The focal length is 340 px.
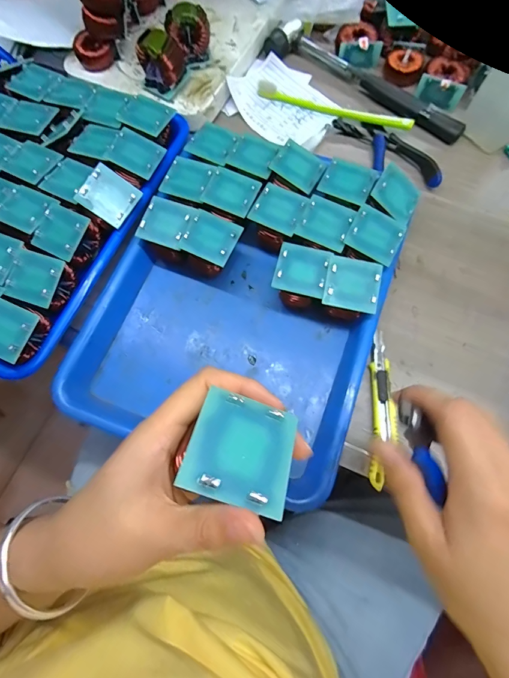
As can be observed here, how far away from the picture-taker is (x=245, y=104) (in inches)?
16.66

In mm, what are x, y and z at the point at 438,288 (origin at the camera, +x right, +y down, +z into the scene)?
(185, -50, 342)

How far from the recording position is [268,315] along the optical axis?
33.9 cm

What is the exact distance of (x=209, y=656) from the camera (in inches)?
9.06

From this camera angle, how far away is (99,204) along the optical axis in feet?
1.08

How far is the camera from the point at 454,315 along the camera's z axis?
0.33 meters

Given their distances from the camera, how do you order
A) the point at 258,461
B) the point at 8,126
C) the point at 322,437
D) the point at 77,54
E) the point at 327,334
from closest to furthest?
1. the point at 258,461
2. the point at 322,437
3. the point at 327,334
4. the point at 8,126
5. the point at 77,54

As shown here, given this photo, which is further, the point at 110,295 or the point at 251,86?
the point at 251,86

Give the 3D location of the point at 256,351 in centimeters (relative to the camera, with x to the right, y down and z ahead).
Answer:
(0.1, 1.2, 32.6)

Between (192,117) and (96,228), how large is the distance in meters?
0.17

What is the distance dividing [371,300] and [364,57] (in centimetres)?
35.1

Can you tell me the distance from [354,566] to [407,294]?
1.026ft

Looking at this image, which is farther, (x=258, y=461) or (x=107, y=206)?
(x=107, y=206)

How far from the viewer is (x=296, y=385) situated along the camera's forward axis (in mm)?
314

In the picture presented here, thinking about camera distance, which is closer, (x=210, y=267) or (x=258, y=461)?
(x=258, y=461)

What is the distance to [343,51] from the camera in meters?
0.42

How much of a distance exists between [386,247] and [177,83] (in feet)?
1.02

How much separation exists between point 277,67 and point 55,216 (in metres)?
0.34

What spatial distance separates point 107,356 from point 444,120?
1.472 feet

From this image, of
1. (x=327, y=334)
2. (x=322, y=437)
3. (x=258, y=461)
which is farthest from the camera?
(x=327, y=334)

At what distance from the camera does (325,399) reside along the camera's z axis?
0.31m

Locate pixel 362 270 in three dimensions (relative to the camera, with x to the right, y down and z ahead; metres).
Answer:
(0.094, -0.059, 0.296)

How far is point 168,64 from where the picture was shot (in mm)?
365
